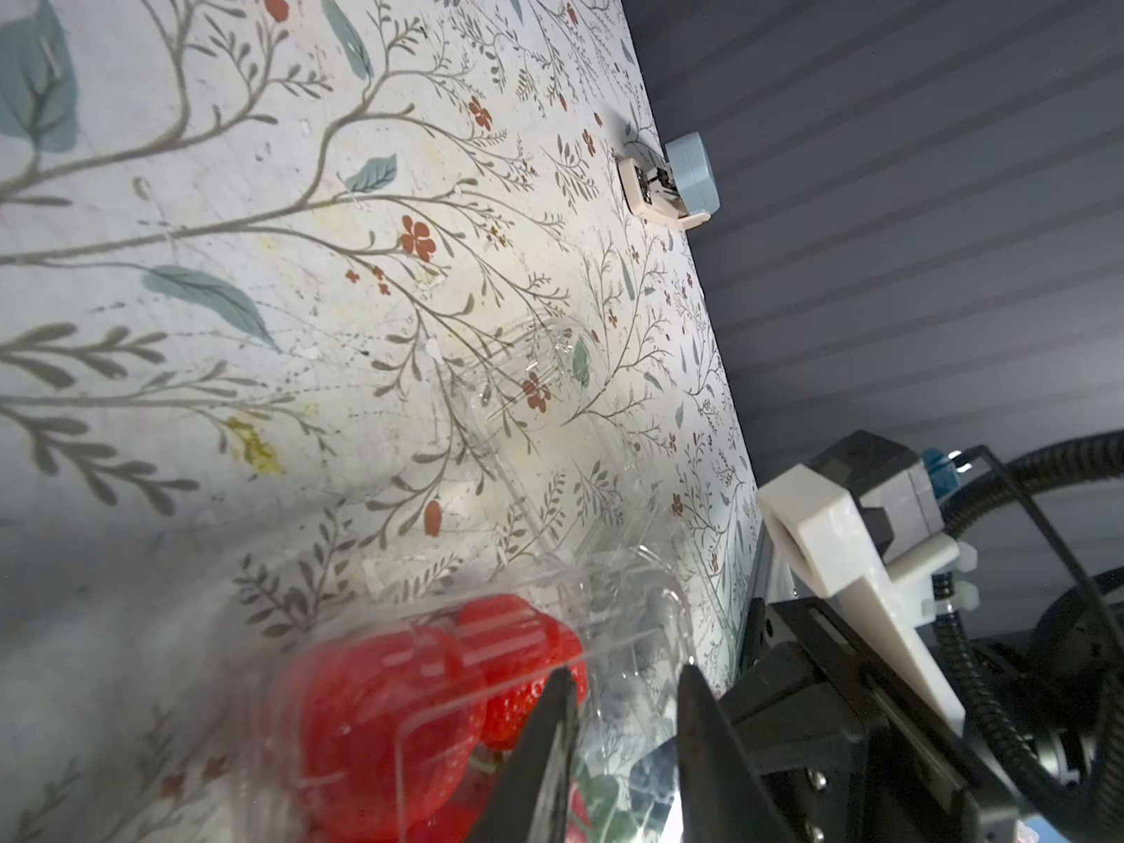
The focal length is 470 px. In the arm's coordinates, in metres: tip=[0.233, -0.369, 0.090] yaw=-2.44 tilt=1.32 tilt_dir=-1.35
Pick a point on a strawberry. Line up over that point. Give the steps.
Strawberry: at (518, 642)
Spot straight below the gripper: (485, 696)
Gap right in the picture ≈ 0.012 m
Gap up in the picture ≈ 0.013 m
Picture right, in the arm's axes = (cos(yaw), sin(yaw)) = (cos(-2.44), sin(-2.44)) = (-0.764, -0.645)
Picture up, in the arm's axes = (-sin(yaw), cos(yaw)) = (0.645, -0.764)
Move = gap right × picture right + gap up × picture up = 0.012 × (-0.764, -0.645) + 0.013 × (0.645, -0.764) = (-0.001, -0.018) m
Goal = tip + move = (0.233, -0.369) + (-0.001, -0.018) = (0.232, -0.387) m
Length of the move = √((-0.001)² + (-0.018)²) = 0.018 m
Lined up already (within 0.02 m)? 0.018 < 0.02, so yes
